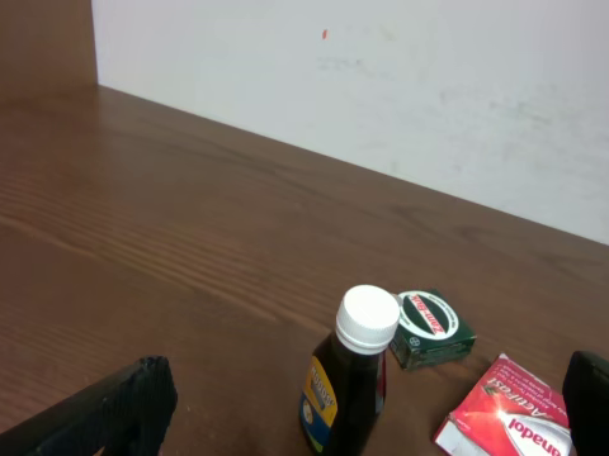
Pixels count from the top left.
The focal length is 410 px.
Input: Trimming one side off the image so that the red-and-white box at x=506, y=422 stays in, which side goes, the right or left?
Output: Left
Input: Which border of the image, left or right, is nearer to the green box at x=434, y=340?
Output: Right
